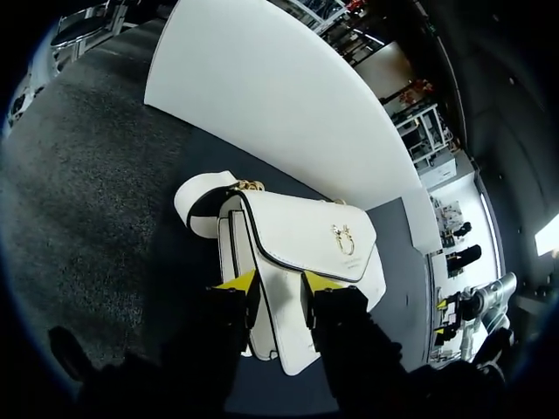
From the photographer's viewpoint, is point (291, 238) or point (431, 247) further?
point (431, 247)

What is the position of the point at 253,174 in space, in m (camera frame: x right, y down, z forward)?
(-0.030, -0.039, 0.211)

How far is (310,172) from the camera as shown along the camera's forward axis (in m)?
0.238

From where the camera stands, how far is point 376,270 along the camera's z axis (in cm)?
19.8

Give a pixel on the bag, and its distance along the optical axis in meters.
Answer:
(297, 231), 0.131 meters

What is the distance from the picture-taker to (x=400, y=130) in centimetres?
271.4

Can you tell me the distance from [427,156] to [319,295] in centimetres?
507.0

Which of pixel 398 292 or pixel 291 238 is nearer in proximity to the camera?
pixel 291 238

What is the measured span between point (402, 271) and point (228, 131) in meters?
0.598

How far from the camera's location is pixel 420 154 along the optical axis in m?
3.328

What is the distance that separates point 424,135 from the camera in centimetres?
287.6

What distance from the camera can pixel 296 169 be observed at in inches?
9.30

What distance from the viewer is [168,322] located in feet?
0.335

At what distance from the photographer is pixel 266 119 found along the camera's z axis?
171 millimetres

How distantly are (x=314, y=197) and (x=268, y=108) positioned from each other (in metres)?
0.149

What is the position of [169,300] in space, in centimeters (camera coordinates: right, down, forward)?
(-8.5, 7.1, 11.0)

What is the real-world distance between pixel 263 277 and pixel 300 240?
3.8cm
